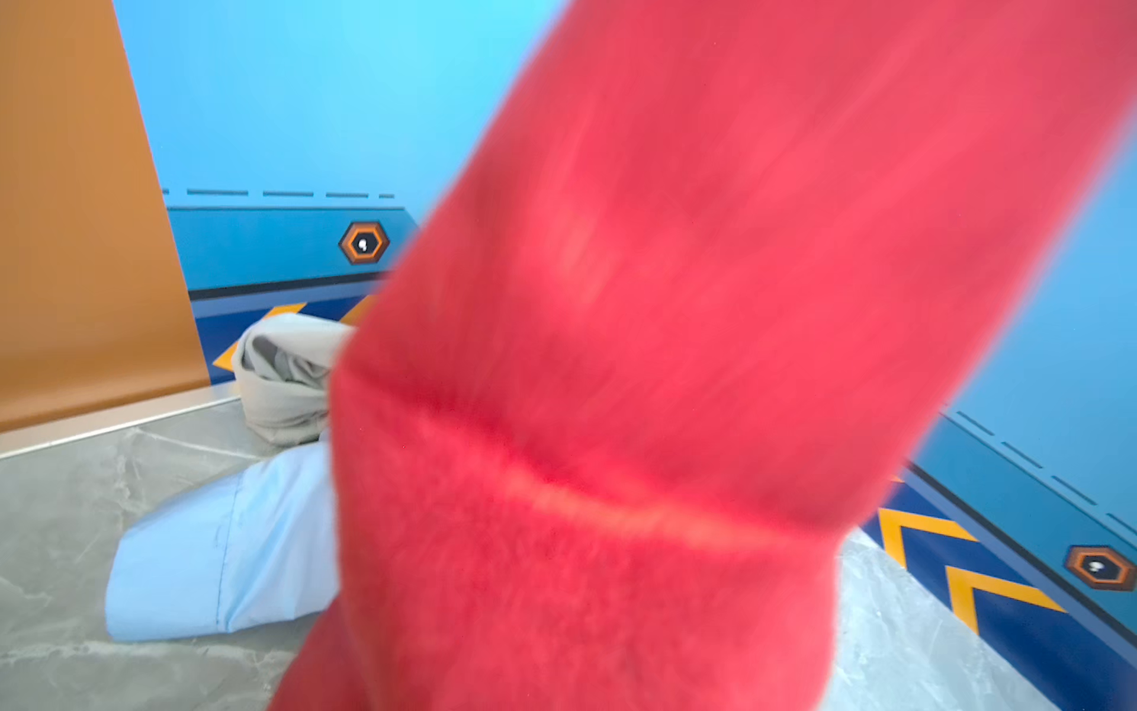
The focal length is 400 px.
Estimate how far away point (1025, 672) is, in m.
0.434
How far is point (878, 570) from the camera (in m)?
0.446
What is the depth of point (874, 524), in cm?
52.8
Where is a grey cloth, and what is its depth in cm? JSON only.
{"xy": [289, 346], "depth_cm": 26.7}
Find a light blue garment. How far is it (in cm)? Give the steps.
Pixel: (227, 561)
Opposite edges: (207, 485), (237, 629)
Span in pixels = √((237 - 207)² + (629 - 485)²) = 147 px
Physical span ≈ 8.7 cm
Distance = focal length · physical span / span in pixels = 400 · 8.7 / 147 = 23.7 cm
